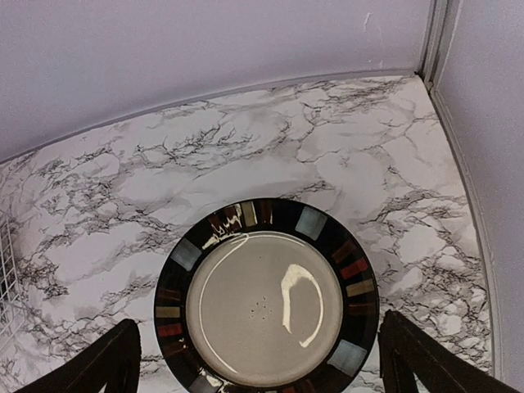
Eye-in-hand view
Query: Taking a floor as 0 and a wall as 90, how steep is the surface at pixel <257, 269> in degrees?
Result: 1 deg
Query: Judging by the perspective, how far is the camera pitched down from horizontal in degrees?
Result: 62 deg
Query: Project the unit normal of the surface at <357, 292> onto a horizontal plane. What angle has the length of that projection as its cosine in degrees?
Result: 67 deg
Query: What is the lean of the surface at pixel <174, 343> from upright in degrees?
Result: 65 deg
